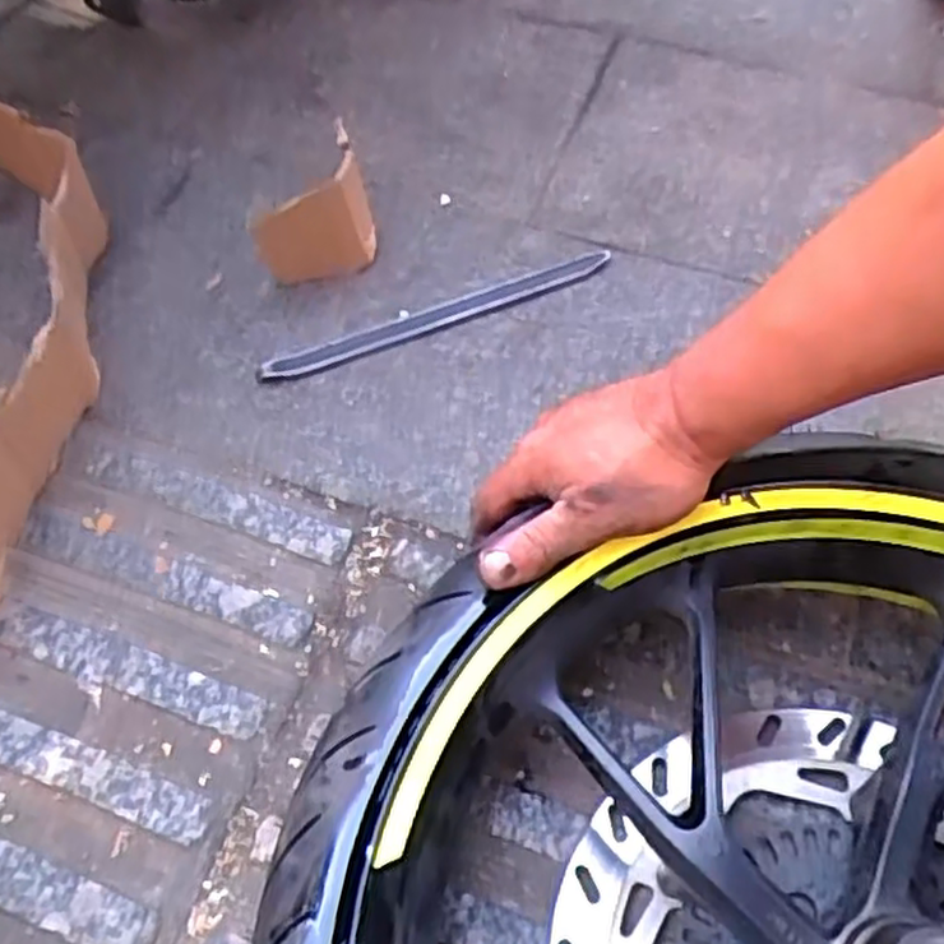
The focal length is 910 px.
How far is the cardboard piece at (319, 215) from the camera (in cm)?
72.0
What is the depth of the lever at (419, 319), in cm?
69.0
